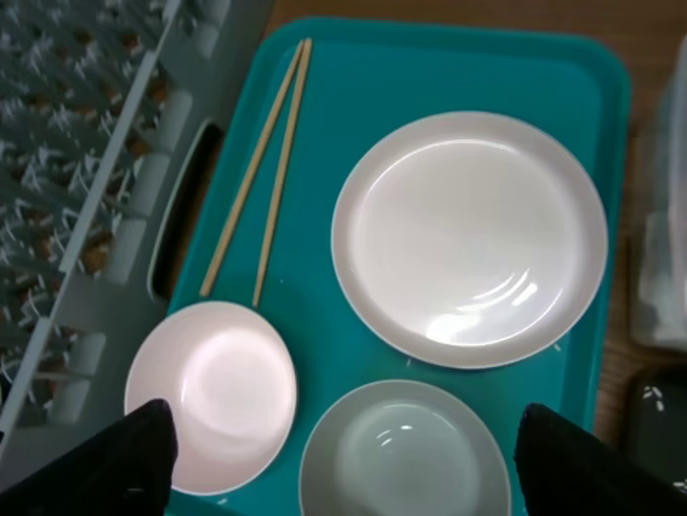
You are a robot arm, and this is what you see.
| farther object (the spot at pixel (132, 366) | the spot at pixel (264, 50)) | the spot at pixel (264, 50) |
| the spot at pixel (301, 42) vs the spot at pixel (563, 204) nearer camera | the spot at pixel (563, 204) |
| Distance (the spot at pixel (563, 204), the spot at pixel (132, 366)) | 31.4 cm |
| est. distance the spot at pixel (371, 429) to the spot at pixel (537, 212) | 18.8 cm |
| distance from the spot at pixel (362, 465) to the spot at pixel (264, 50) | 34.4 cm |
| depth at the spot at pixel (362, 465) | 30.1 cm |
